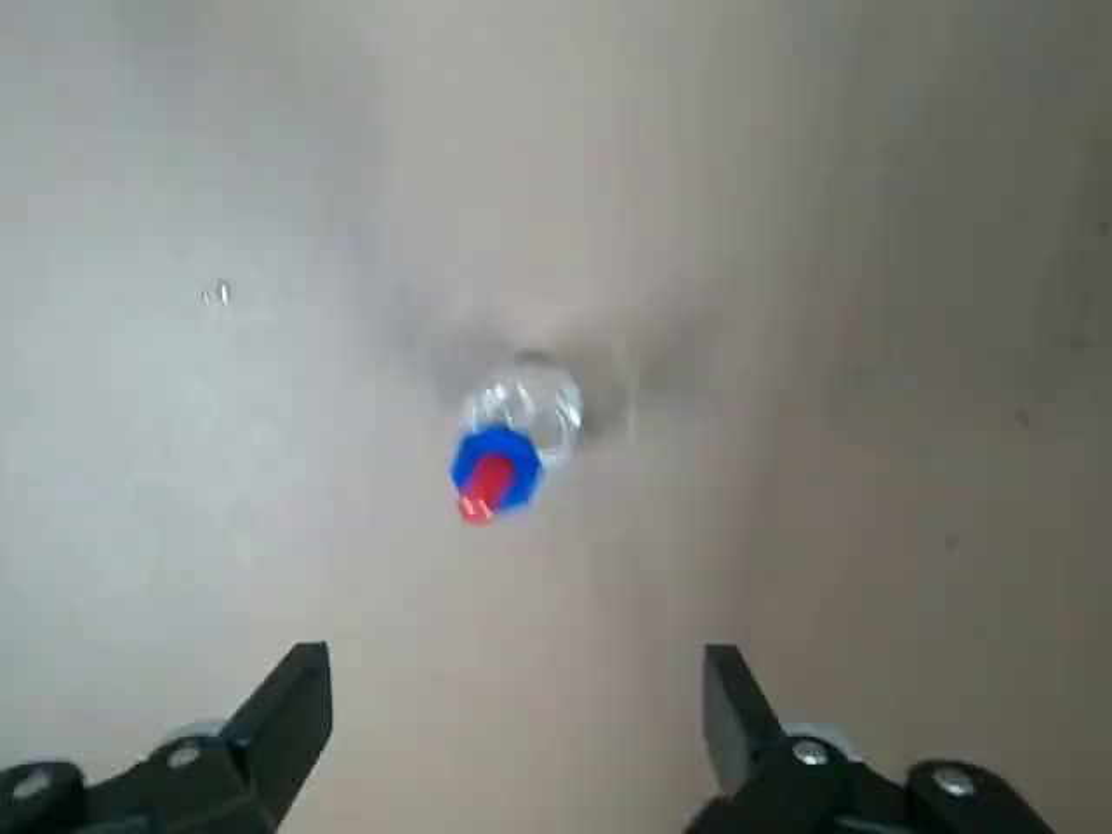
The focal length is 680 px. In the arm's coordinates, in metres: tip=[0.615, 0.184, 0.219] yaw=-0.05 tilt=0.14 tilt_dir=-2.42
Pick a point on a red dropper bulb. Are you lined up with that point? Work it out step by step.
Red dropper bulb: pixel (489, 485)
Spot straight below the gripper: (584, 436)
Offset right in the picture ≈ -0.028 m
Offset up in the picture ≈ 0.008 m, after correcting for the viewing angle (in raw pixels, the point is below the landing spot)
Picture right, in the arm's axes = (cos(yaw), sin(yaw)) = (cos(-0.05), sin(-0.05)) = (0.999, -0.050)
Picture up, in the arm's axes = (-sin(yaw), cos(yaw)) = (0.050, 0.999)
Move = offset right × picture right + offset up × picture up = -0.028 × (0.999, -0.050) + 0.008 × (0.050, 0.999) = (-0.028, 0.009) m
Target = tip + move = (0.615, 0.184) + (-0.028, 0.009) = (0.587, 0.193) m
Length of the move = √((-0.028)² + 0.009²) = 0.029 m
Lined up (within 0.02 m)? 0.029 ≥ 0.02, so no
